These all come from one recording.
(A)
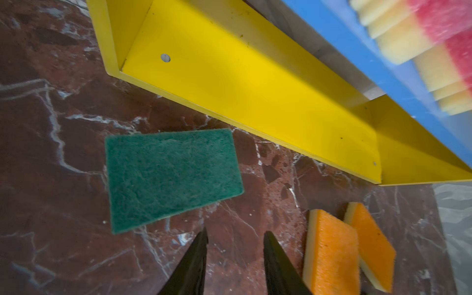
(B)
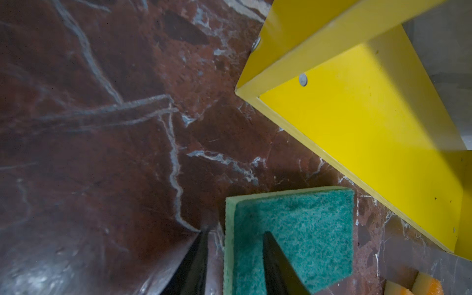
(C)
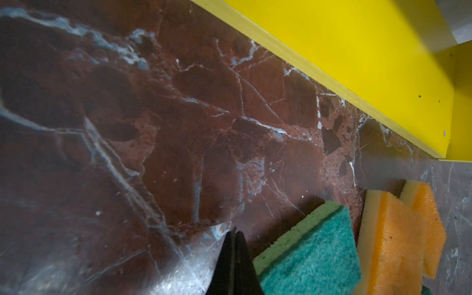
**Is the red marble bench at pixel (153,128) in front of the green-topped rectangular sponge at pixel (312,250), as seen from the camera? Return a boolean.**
true

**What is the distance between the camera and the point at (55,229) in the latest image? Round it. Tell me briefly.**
3 in from the camera.

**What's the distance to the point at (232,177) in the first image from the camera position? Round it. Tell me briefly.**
Roughly 7 in.

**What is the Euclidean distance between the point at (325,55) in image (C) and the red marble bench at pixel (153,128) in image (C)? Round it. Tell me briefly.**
Around 6 in, point to point.

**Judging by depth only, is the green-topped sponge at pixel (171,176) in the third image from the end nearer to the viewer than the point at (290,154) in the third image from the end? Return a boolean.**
true

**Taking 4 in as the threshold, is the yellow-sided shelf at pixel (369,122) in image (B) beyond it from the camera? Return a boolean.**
true

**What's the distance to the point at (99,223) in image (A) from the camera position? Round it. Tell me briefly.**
Looks like 5 in.

